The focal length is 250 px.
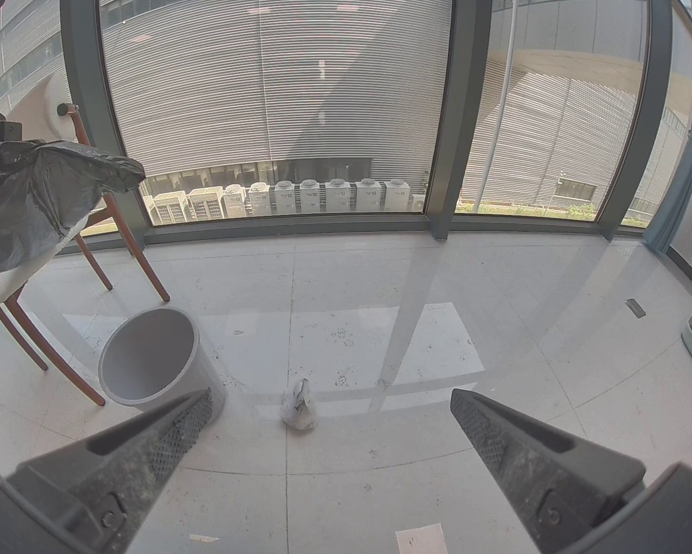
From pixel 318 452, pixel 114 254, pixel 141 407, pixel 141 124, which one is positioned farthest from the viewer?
pixel 114 254

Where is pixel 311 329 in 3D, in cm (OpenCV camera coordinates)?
(-10.2, 15.5, 72.5)

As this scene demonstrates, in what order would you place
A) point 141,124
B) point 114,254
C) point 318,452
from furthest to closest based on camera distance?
point 114,254
point 141,124
point 318,452

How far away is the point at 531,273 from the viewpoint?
88.2cm

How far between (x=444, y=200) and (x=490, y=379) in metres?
0.669

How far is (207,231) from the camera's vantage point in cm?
103.9

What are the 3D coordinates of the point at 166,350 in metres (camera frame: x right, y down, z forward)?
(-0.428, 0.180, 0.498)

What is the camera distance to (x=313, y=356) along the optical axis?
661 millimetres

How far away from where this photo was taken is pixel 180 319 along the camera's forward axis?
1.519ft

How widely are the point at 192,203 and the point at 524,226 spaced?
1.591 meters

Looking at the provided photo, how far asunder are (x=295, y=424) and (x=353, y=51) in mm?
1129

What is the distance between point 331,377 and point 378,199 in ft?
2.551

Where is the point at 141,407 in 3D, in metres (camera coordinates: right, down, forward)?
(-0.354, 0.232, 0.323)

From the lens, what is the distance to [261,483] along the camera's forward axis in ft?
1.381

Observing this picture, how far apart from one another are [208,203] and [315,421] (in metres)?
0.973

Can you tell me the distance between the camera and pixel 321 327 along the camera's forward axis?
0.730 metres

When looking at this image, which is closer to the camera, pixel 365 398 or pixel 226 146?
pixel 365 398

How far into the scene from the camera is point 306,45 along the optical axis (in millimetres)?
643

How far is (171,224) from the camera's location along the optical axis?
1034mm

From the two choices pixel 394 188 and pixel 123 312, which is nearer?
pixel 123 312

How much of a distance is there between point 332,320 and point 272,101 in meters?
0.794

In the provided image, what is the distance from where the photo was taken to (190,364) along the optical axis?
377 millimetres

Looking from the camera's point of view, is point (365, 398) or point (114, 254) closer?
point (365, 398)
